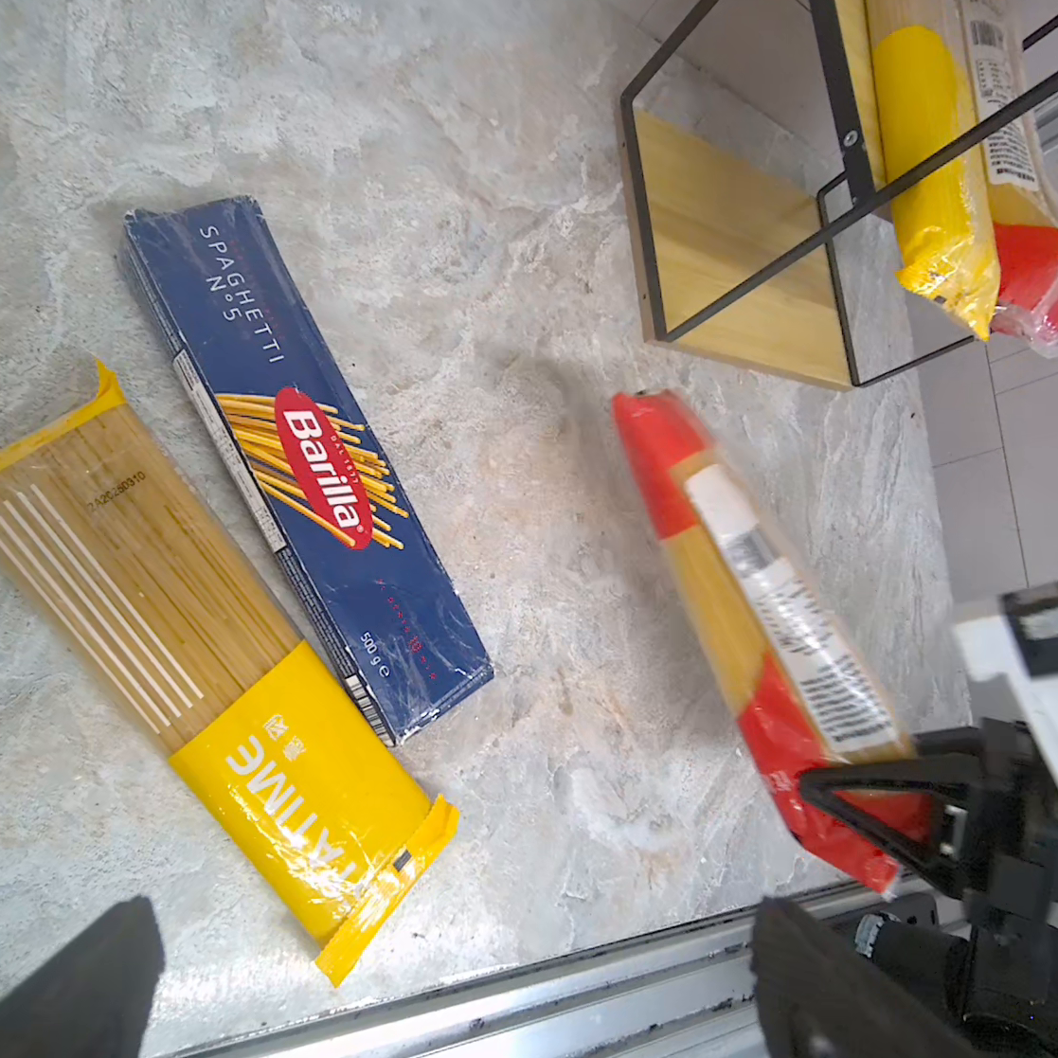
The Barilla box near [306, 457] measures 7.5 centimeters across.
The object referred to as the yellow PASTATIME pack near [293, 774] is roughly 12.1 centimeters long.
